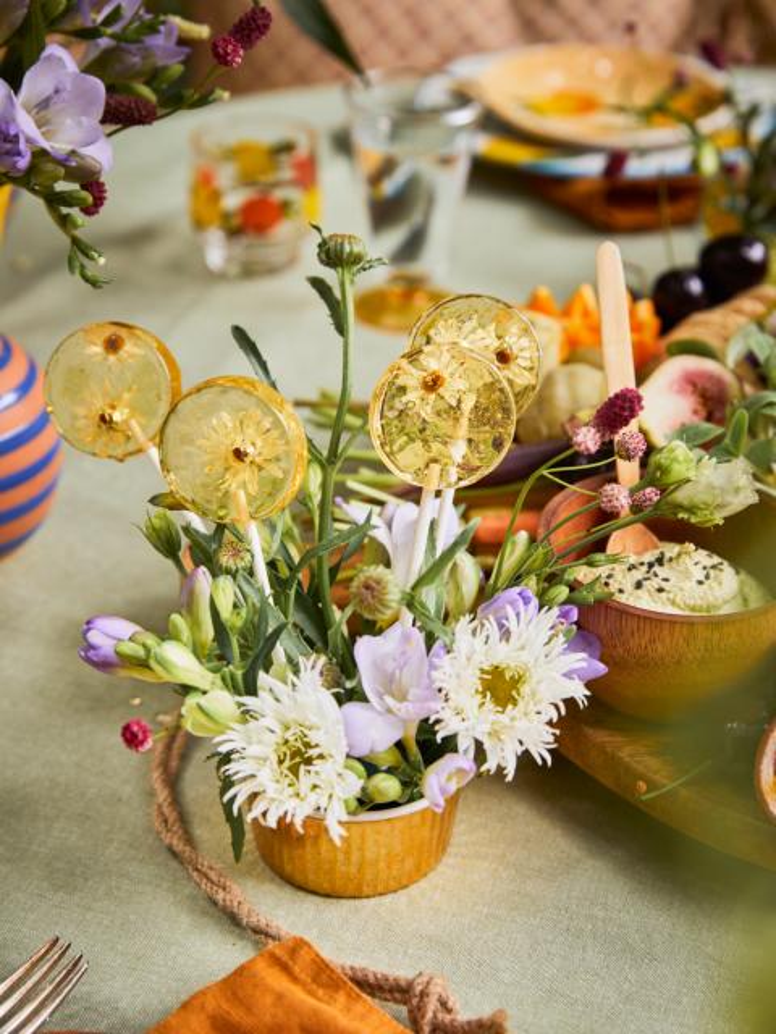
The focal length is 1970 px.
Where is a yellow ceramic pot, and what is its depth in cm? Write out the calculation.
Position in the image: (361, 850)
Endpoints: (265, 861), (450, 837)
Span in the image = sqrt((450 - 265)^2 + (861 - 837)^2) = 187 px
Real span: about 6.9 cm
Depth = focal length * real span / span in the image = 1970 * 6.9 / 187 = 72.7 cm
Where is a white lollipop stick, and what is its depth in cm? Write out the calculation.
Position in the image: (257, 563)
Endpoints: (241, 490), (282, 663)
Span in the image = sqrt((282 - 241)^2 + (663 - 490)^2) = 178 px
Real span: about 6.3 cm
Depth = focal length * real span / span in the image = 1970 * 6.3 / 178 = 69.7 cm
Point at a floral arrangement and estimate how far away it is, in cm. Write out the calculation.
Position in the image: (372, 617)
Endpoints: (125, 729), (746, 462)
Span in the image = sqrt((746 - 125)^2 + (729 - 462)^2) = 676 px
Real span: about 23.8 cm
Depth = focal length * real span / span in the image = 1970 * 23.8 / 676 = 69.4 cm
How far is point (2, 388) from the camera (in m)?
0.887
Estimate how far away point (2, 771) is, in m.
0.818
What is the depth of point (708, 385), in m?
0.932
